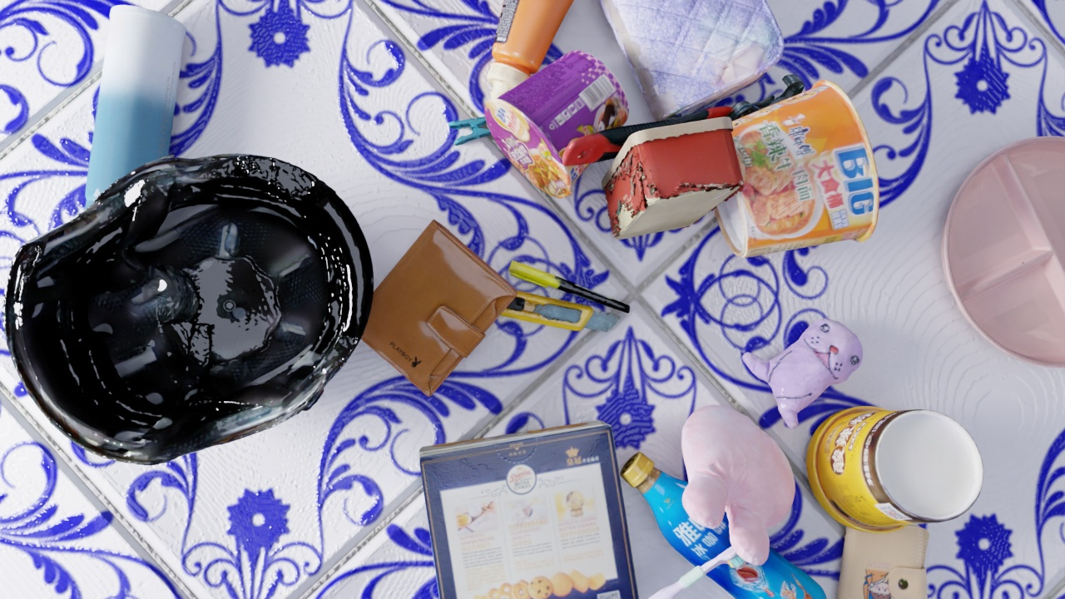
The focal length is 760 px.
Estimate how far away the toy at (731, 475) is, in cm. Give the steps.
Edges: (741, 414), (742, 559)
True span ~ 13.0 cm
Span in the image = sqrt((742 - 741)**2 + (559 - 414)**2) = 145 px
Distance from the camera = focal length * true span / span in the image = 760 * 13.0 / 145 = 68.1 cm
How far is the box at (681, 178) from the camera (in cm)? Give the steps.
Edges: (604, 190), (740, 164)
True span ~ 12.1 cm
Span in the image = sqrt((740 - 604)**2 + (190 - 164)**2) = 138 px
Distance from the camera = focal length * true span / span in the image = 760 * 12.1 / 138 = 66.6 cm
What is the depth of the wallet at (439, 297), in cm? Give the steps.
Edges: (478, 256), (387, 362)
True span ~ 13.0 cm
Span in the image = sqrt((478 - 387)**2 + (362 - 256)**2) = 140 px
Distance from the camera = focal length * true span / span in the image = 760 * 13.0 / 140 = 70.6 cm
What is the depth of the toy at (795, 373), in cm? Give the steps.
Edges: (772, 394), (857, 336)
True span ~ 9.9 cm
Span in the image = sqrt((857 - 772)**2 + (394 - 336)**2) = 103 px
Distance from the camera = focal length * true span / span in the image = 760 * 9.9 / 103 = 73.0 cm
